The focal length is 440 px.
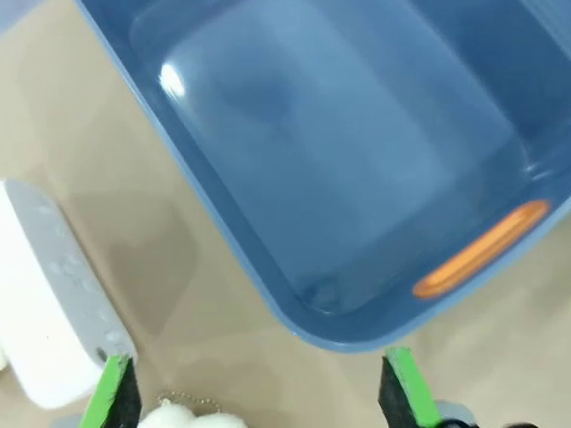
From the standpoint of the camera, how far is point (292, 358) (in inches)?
10.43

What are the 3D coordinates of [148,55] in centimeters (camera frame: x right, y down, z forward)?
(-9.7, -11.6, 29.1)

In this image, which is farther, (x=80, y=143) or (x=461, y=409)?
(x=80, y=143)

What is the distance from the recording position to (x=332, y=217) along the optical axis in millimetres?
271

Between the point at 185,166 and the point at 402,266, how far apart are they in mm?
148

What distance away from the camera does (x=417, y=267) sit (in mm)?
261

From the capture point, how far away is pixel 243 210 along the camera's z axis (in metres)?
0.272

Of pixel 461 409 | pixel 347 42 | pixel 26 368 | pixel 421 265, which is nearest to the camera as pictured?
pixel 461 409

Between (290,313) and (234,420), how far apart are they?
0.309 feet

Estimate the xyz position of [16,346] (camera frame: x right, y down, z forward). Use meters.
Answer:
(-0.149, 0.072, 0.203)

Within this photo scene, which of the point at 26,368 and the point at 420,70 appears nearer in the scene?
the point at 26,368

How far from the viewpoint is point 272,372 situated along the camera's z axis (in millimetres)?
264

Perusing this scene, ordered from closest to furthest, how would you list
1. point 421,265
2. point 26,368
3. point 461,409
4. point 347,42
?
point 461,409 < point 26,368 < point 421,265 < point 347,42

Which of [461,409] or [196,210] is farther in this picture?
[196,210]

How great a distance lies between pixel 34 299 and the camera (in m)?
0.208

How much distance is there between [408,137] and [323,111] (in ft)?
0.190

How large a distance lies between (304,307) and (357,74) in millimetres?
159

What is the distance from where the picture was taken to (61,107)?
0.302m

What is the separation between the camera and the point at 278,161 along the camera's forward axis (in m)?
0.278

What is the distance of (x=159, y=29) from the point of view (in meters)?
0.294

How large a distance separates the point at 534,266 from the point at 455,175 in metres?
0.085

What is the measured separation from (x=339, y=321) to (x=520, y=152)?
0.173 metres

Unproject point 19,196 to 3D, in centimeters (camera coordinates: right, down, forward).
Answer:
(-16.2, -1.3, 23.5)
